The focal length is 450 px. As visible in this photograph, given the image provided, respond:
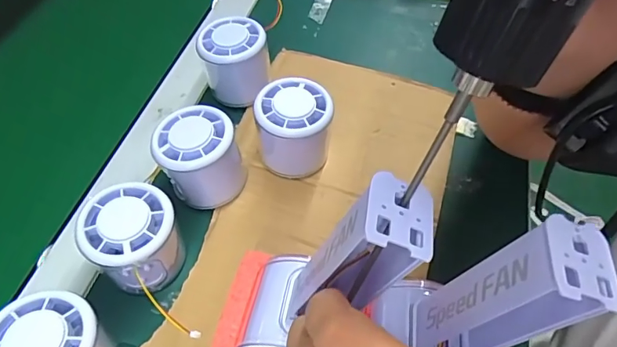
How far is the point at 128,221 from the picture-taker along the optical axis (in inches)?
10.82

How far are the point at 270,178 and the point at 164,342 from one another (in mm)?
140

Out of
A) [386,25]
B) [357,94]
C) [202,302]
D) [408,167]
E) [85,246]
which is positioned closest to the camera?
[85,246]

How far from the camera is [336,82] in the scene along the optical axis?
417 mm

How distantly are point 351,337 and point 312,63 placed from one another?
1.063ft

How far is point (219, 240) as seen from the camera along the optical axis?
1.071 feet

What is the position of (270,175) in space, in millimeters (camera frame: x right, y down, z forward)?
(-31, 1, 360)

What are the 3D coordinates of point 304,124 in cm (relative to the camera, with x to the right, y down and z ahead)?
(-0.3, -3.4, 31.7)

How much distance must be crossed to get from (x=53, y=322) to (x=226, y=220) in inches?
5.16

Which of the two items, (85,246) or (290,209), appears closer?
(85,246)

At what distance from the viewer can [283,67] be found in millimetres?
420

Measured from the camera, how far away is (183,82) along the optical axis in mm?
423

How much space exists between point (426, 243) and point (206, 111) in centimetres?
21.3

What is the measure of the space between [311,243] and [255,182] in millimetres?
68

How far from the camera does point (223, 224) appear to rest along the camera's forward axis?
1.096 ft

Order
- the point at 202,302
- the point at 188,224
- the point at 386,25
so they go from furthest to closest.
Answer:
the point at 386,25 → the point at 188,224 → the point at 202,302

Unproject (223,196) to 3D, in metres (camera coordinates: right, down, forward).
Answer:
(-0.064, 0.017, 0.338)

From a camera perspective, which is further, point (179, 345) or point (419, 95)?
point (419, 95)

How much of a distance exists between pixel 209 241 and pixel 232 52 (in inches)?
5.90

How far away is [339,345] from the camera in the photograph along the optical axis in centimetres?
14.7

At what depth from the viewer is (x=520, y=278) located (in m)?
0.167

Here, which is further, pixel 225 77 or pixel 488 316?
pixel 225 77

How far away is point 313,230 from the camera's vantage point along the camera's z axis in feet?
1.097
